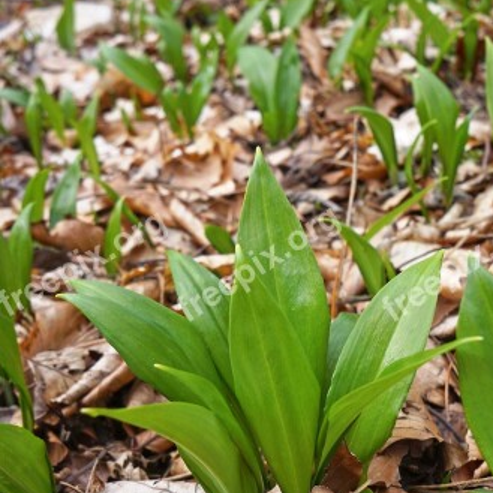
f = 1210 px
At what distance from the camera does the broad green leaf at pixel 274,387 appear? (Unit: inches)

Roughly 17.5 in.

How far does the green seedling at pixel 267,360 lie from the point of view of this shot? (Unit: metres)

Roughly 0.439 m.

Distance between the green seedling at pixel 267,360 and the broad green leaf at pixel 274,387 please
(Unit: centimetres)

Roughly 1.2 cm.

